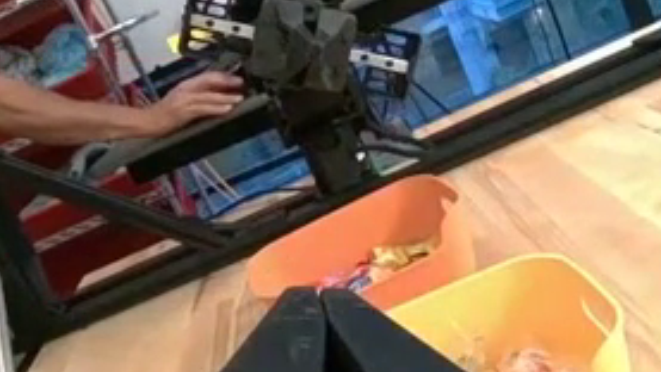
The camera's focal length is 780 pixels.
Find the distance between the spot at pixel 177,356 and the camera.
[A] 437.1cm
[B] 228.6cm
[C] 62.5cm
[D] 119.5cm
[C] 62.5cm
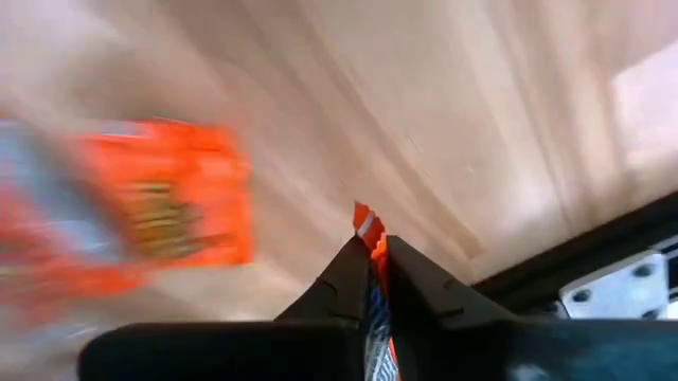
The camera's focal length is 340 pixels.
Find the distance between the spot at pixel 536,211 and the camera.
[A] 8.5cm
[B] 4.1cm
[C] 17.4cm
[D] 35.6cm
[C] 17.4cm
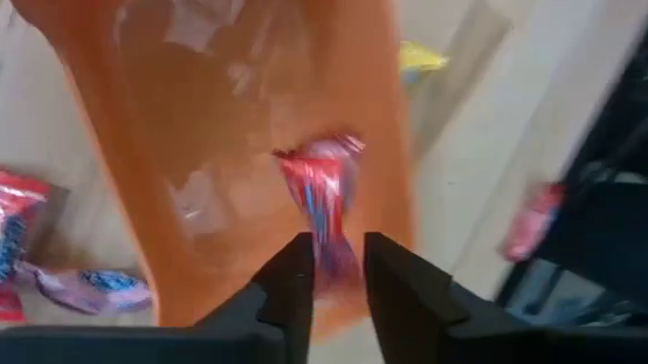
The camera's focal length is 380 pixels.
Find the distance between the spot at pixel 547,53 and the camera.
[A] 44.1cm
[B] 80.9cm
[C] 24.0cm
[C] 24.0cm
